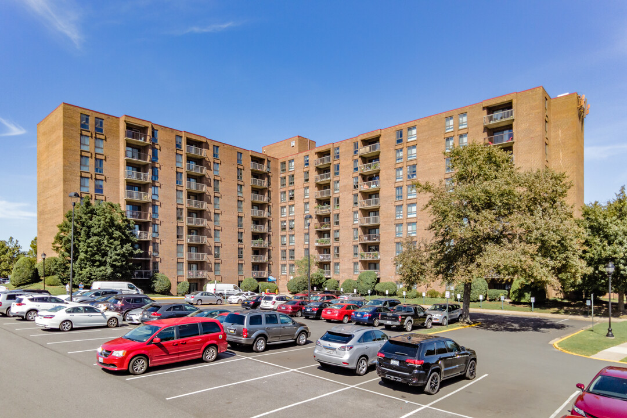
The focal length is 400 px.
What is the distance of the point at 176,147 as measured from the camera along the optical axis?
5959 cm

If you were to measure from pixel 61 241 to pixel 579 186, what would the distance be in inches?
2524

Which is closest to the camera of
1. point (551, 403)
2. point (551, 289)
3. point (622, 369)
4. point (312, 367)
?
point (622, 369)

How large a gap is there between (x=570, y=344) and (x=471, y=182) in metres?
12.5

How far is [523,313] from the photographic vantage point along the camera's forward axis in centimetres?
3772

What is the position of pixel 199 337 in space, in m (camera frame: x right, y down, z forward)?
(-4.22, 4.74, 14.91)

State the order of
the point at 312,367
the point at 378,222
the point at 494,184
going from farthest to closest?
1. the point at 378,222
2. the point at 494,184
3. the point at 312,367

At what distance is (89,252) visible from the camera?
47344mm

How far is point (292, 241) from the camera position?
232 feet

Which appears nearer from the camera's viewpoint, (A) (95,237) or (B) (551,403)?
(B) (551,403)

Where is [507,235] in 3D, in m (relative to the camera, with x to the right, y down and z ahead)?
(13.32, 1.85, 27.64)

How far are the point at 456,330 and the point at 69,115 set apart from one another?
166ft

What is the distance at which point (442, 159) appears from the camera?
5362cm

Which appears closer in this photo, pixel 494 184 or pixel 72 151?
pixel 494 184

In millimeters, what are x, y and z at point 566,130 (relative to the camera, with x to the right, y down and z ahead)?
(31157, -9672, 49531)

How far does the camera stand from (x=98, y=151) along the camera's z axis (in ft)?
173

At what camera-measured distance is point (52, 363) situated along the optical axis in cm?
1416

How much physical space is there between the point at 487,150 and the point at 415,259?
9.70 metres

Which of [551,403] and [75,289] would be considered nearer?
[551,403]

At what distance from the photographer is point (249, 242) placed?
223 feet

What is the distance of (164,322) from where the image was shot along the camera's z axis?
1445cm

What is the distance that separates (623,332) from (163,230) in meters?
51.6

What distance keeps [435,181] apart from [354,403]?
153ft
